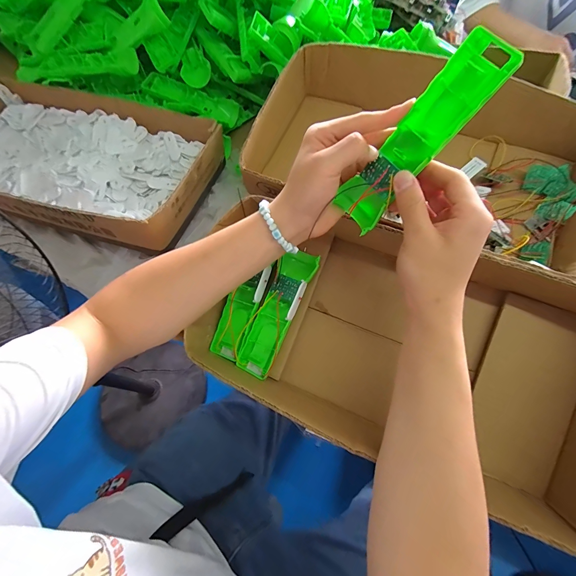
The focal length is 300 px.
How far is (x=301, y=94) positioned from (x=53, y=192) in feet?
1.302

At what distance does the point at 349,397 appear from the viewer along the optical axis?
1.138 ft

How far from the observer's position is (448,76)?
227 mm

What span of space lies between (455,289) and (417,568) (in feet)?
0.658

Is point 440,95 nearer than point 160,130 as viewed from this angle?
Yes

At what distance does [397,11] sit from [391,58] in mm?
240

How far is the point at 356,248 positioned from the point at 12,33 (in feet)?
2.585

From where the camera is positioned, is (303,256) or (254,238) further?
(303,256)

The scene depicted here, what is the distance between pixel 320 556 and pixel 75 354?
541 mm

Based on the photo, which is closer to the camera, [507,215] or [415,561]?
[415,561]

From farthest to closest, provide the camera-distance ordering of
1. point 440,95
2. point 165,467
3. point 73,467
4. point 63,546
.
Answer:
point 73,467, point 165,467, point 440,95, point 63,546

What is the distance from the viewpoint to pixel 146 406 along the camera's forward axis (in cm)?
102.4

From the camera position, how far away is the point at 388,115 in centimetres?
24.4

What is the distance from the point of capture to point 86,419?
1046 mm

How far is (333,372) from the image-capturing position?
0.365 meters

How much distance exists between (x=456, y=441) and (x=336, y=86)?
0.490m

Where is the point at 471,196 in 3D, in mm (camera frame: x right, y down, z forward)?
(139, -69, 225)

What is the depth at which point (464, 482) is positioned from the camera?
20.7 cm

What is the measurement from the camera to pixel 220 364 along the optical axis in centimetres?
35.5

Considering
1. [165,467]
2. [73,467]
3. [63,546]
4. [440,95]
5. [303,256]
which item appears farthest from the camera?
[73,467]

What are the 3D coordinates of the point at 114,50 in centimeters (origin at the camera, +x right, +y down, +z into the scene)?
(-29.0, -39.5, 49.7)

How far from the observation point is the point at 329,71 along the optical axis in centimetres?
44.4

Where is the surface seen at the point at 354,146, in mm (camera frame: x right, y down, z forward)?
(53, -114, 239)
